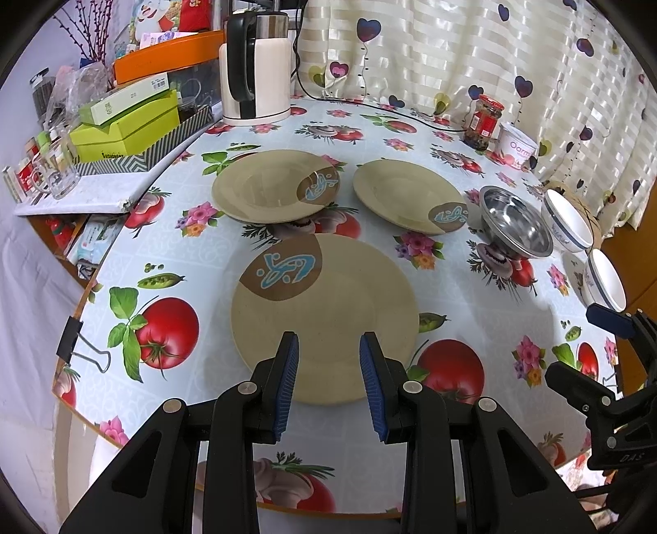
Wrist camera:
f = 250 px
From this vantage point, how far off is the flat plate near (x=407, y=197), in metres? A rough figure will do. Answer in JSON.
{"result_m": 0.29}
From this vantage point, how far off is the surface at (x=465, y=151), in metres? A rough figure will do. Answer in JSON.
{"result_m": 0.44}
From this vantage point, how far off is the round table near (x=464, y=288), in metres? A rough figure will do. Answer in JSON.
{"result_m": 0.23}
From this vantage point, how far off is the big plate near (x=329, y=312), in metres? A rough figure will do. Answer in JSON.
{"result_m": 0.20}
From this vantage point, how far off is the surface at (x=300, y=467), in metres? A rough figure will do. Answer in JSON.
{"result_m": 0.13}
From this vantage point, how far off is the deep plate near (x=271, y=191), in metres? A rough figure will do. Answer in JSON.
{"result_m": 0.27}
